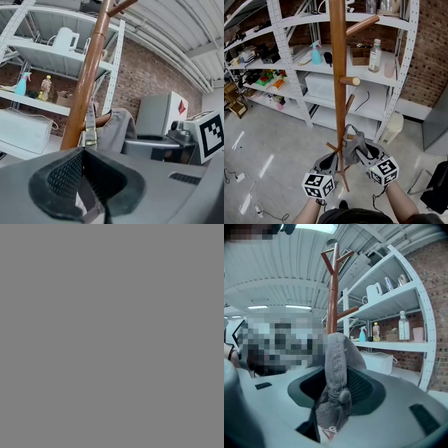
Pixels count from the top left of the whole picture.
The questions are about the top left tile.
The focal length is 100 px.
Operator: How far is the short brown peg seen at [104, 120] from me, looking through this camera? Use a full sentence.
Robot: In camera coordinates, the short brown peg seen at [104, 120] has a depth of 183 mm.
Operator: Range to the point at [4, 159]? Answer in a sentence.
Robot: The distance between the camera and the point at [4, 159] comes out to 654 mm.
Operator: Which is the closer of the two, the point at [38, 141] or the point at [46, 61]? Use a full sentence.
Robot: Checking the point at [38, 141] against the point at [46, 61], the one with less depth is the point at [38, 141].
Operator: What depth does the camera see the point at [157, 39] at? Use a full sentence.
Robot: The camera sees the point at [157, 39] at a depth of 1506 mm.
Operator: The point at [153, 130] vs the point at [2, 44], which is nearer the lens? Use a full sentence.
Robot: Between the point at [153, 130] and the point at [2, 44], the one more in the foreground is the point at [2, 44].
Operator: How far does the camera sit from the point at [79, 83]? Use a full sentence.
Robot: The estimated depth of the point at [79, 83] from the camera is 169 mm.
